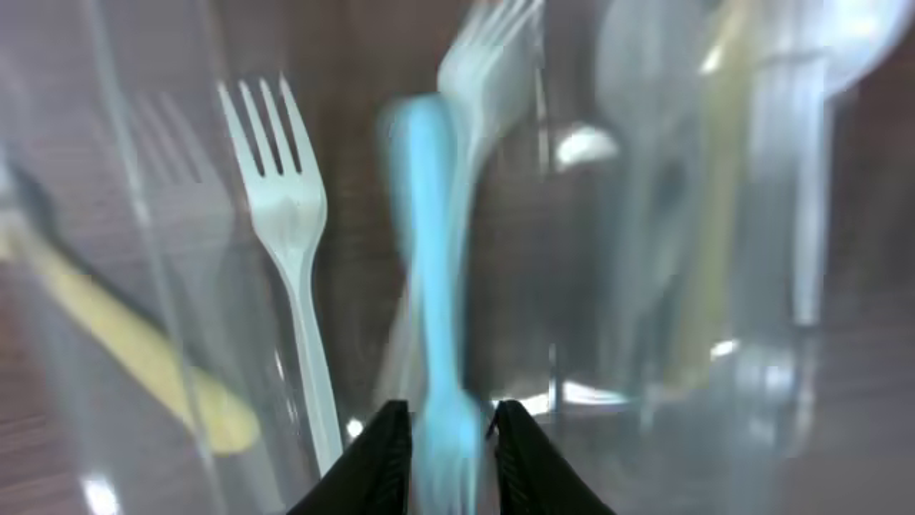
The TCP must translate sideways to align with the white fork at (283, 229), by 6.7 centimeters to the left.
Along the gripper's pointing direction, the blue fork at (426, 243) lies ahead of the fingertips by 9.6 centimeters.
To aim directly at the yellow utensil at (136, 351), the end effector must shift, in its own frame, down.
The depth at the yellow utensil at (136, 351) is 17.8 centimeters.
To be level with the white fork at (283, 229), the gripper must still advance 9.4 centimeters.
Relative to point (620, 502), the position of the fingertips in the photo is higher.
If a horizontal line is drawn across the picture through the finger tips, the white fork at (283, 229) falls above it.
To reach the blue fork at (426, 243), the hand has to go left.
